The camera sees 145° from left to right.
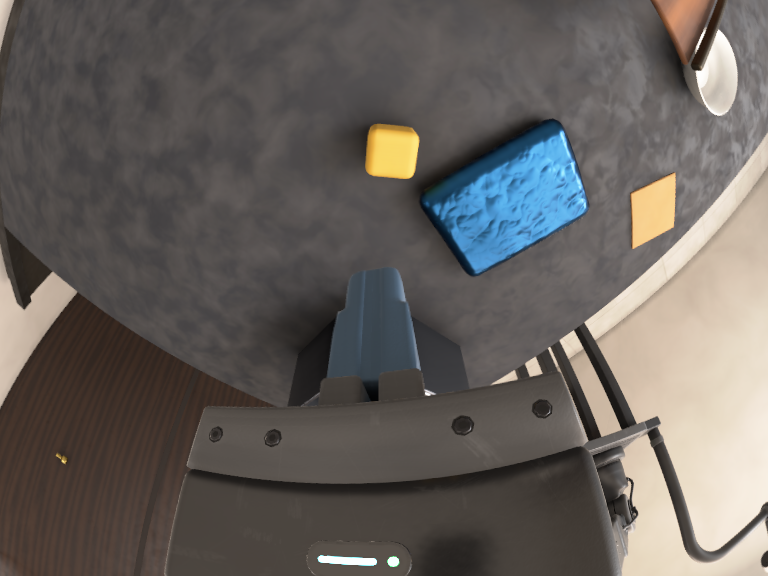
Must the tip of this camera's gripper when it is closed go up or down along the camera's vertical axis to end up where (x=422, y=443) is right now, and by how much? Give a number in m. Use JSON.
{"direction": "down", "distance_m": 0.025}

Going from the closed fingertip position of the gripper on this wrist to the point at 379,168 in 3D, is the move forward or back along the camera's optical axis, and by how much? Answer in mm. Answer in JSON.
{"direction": "forward", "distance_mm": 121}

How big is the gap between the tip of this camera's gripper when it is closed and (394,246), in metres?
0.232

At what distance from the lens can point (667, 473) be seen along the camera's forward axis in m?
0.371

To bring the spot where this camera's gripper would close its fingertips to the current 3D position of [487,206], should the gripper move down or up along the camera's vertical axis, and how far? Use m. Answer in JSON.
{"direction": "up", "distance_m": 0.090}

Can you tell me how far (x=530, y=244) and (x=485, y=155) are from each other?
118 mm

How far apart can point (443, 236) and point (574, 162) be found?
6.63 inches

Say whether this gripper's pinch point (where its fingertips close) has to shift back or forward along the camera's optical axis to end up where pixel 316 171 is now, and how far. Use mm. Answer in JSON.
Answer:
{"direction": "forward", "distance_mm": 165}

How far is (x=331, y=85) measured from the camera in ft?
0.786

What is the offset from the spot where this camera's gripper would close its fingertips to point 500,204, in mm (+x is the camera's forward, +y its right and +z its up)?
(158, 121, 93)

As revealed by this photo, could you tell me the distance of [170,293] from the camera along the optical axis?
398 mm

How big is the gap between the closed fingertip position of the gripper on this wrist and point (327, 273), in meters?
0.260

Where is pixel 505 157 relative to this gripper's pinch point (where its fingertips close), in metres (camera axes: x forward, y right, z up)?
(0.127, 0.118, 0.133)

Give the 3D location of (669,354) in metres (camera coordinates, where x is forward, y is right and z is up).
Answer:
(1.138, 1.609, -0.375)

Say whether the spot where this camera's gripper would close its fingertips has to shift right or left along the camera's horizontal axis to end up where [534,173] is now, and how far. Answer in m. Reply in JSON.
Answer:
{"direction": "right", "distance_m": 0.153}

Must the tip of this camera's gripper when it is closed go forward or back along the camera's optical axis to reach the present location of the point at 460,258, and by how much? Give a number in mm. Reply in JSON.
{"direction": "forward", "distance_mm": 204}

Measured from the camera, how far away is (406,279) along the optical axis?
0.387 m

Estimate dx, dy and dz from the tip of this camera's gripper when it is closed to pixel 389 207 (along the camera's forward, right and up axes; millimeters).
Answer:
(193, 7, 95)

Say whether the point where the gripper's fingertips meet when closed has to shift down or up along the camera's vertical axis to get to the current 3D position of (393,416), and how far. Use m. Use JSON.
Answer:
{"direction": "down", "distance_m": 0.021}

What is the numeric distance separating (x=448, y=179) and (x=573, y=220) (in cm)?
15.9
